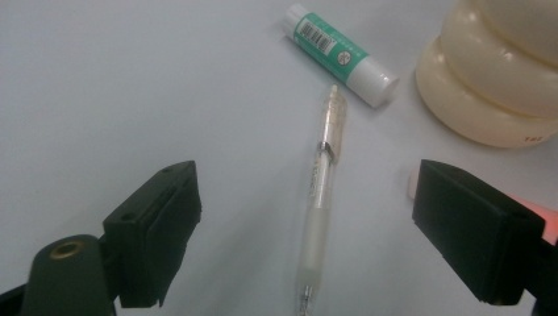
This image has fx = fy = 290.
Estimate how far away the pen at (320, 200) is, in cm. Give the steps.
Real size ≈ 1.3 cm
Endpoints: (308, 198), (330, 202)
Size in pixels = √((330 - 308)² + (202 - 198)²) = 22 px
Distance = focal length × real size / size in pixels = 290 × 1.3 / 22 = 17.1 cm
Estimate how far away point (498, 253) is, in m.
0.07
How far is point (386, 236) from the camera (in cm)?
15.8
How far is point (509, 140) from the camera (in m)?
0.18
